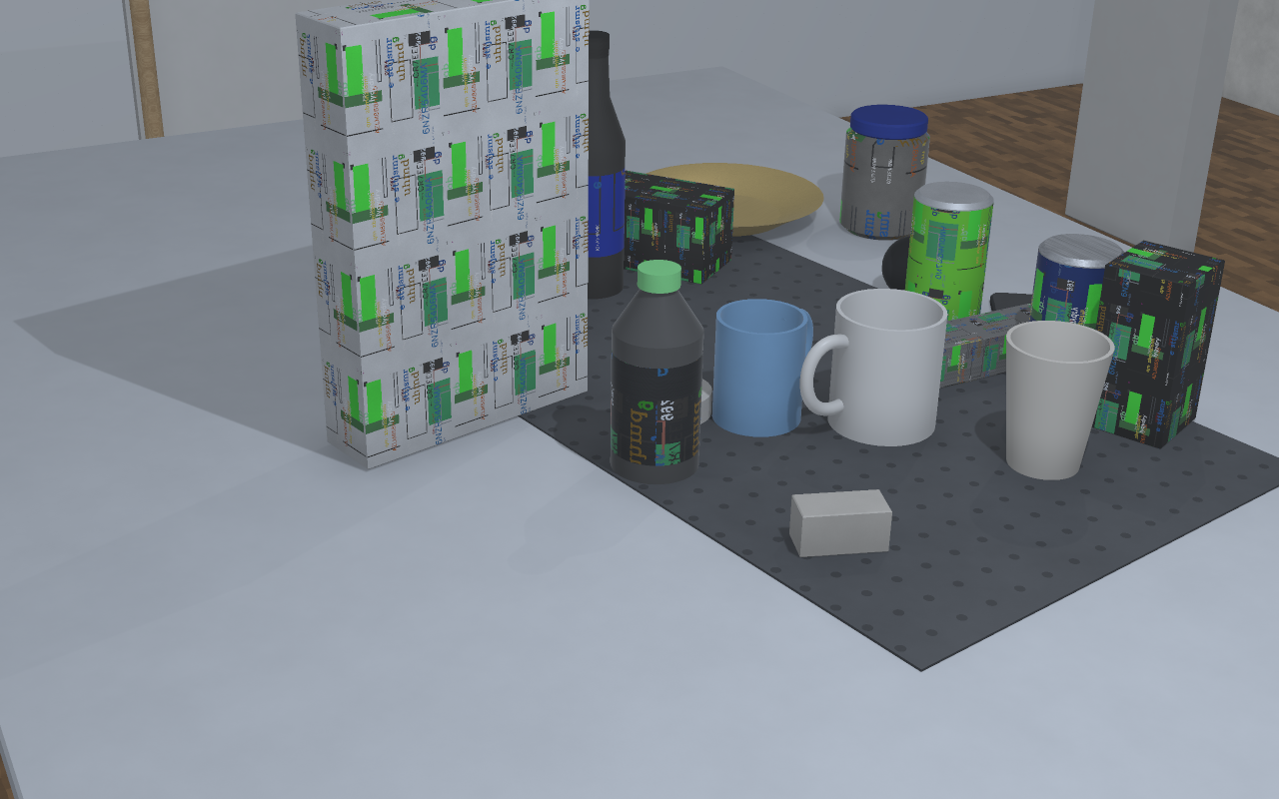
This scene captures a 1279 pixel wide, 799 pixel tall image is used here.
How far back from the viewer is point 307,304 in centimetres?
143.8

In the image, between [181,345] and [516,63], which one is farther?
[181,345]

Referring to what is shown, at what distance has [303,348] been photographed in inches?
53.29

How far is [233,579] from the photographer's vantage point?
1.032 metres

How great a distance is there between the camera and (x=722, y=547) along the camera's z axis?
3.536ft

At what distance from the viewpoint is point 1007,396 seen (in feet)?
3.820

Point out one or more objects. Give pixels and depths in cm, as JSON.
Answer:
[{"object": "cup", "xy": [1052, 395], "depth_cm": 112.9}]

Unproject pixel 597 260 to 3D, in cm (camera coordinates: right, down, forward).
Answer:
(-3.8, -12.4, 143.9)

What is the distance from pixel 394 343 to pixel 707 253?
43.2 cm

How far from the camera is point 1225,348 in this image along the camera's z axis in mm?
1387

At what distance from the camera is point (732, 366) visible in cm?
120.2

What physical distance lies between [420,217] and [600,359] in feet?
0.886

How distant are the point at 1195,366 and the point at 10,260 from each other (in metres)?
1.056

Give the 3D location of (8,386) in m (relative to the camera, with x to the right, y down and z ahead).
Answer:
(-0.497, -0.011, 1.279)

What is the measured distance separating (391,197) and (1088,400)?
1.648 feet

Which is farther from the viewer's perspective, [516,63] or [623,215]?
[623,215]

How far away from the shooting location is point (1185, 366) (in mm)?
1200

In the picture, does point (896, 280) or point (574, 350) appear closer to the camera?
point (574, 350)
